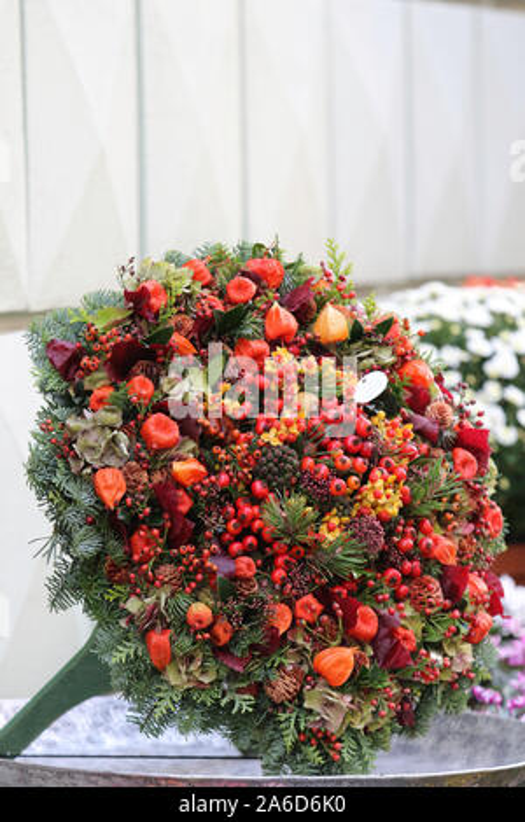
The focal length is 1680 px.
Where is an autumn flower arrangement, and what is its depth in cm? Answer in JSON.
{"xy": [265, 506], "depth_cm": 146.2}
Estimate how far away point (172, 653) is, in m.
1.48
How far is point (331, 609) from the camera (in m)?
1.49
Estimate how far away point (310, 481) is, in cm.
147.4
